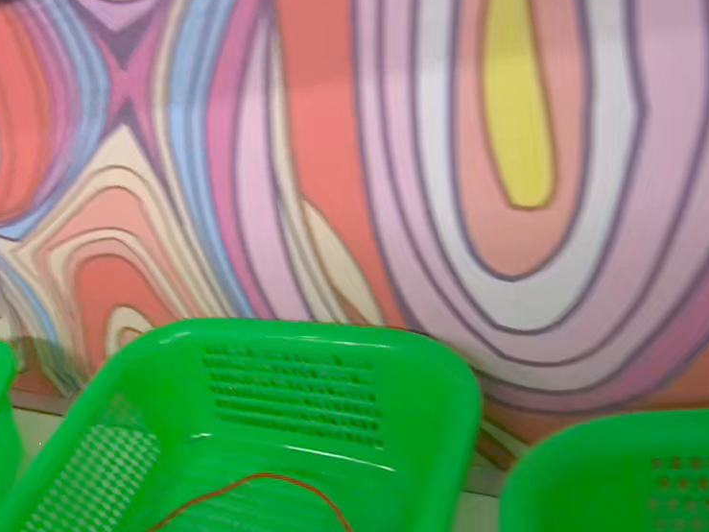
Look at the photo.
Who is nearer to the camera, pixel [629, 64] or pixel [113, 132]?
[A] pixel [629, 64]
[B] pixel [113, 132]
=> [A] pixel [629, 64]
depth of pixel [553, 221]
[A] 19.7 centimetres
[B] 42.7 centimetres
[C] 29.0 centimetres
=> [B] 42.7 centimetres
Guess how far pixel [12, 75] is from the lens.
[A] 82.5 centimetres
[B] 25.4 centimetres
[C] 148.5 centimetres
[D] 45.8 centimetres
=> [D] 45.8 centimetres
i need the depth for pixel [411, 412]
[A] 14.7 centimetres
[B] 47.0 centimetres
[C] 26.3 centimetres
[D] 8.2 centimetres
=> [B] 47.0 centimetres
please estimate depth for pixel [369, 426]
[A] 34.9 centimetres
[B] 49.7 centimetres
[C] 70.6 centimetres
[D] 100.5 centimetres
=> [B] 49.7 centimetres
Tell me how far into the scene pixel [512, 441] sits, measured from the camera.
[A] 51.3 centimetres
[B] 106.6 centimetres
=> [A] 51.3 centimetres
